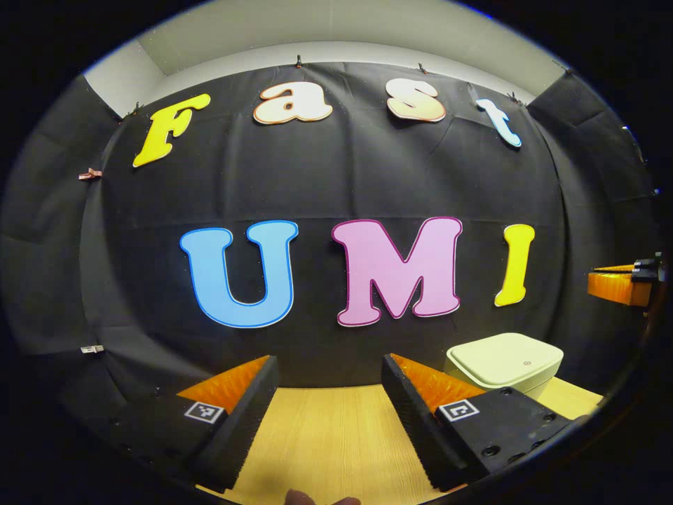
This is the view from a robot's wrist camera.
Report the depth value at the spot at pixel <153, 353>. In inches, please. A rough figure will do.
19 inches
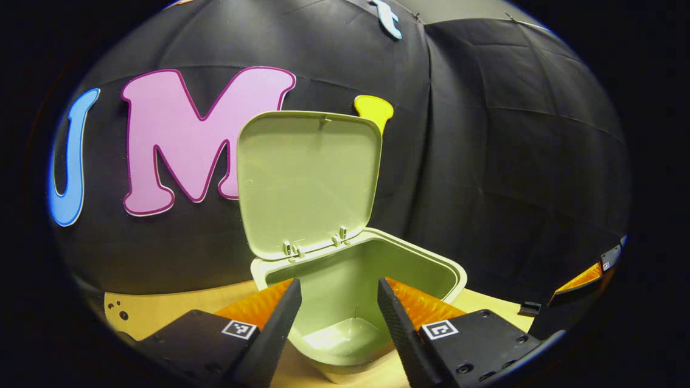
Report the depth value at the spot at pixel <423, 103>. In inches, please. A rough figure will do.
28 inches
